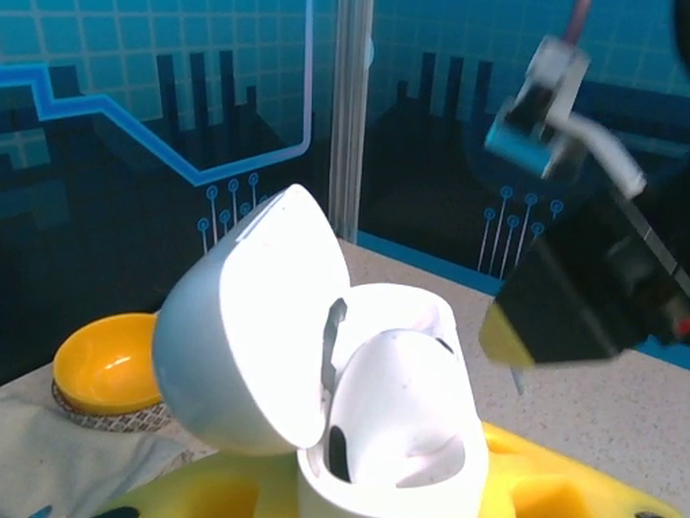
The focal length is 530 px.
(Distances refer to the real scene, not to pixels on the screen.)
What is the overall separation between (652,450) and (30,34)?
685 millimetres

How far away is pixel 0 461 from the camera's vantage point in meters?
0.425

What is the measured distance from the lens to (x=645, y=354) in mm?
624

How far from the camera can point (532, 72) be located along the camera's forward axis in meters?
0.228

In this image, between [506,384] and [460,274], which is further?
[460,274]

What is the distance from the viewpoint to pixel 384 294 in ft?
0.319

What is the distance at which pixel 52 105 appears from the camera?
0.504m

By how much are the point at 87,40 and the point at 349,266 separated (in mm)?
436

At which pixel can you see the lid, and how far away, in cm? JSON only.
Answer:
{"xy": [250, 335], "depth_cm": 4.9}

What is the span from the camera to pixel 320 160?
85.0 centimetres

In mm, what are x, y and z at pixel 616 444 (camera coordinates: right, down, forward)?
(264, 180, 495)

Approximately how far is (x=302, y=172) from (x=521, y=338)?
632 mm

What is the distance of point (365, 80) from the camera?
2.649 ft

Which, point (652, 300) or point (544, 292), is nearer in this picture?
point (652, 300)

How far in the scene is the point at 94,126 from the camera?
0.543 meters

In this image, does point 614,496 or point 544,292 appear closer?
point 614,496

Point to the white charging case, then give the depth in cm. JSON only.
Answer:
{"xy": [391, 515], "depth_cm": 4.9}

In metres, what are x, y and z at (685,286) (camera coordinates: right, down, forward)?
(0.124, 0.010, 0.183)

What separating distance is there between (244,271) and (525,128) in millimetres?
211
